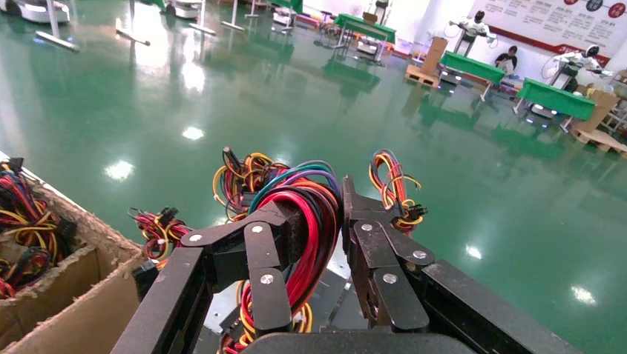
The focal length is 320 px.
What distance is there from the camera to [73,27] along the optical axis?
3382 mm

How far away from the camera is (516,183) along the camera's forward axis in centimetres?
311.4

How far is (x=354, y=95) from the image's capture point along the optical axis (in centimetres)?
390.9

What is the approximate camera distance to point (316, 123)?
3.041 metres

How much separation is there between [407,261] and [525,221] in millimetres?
3067

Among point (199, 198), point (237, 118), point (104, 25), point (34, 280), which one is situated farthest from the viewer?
point (104, 25)

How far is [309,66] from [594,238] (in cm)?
356.0

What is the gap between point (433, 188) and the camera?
8.817 ft

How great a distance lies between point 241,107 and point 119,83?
3.277 feet

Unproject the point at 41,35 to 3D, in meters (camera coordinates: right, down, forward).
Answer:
(-2.457, -1.286, 2.931)

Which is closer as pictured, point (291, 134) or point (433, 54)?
point (291, 134)

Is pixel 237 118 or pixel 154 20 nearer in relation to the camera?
pixel 237 118

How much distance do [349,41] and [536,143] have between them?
3.611m

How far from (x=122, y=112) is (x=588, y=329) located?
3291mm

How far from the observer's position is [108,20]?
383.2 cm

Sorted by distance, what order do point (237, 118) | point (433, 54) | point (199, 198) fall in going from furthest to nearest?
point (433, 54)
point (237, 118)
point (199, 198)

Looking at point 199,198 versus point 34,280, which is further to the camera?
point 199,198

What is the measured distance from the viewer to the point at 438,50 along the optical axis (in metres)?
5.119

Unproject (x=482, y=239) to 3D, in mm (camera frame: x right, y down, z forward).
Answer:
(1215, 451, 2301)

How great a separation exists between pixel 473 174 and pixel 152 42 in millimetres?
3672

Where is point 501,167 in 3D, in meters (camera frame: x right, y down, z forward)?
(1.956, -0.104, 3.344)

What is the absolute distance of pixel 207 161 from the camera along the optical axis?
2.125 meters

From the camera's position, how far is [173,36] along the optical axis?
155.56 inches
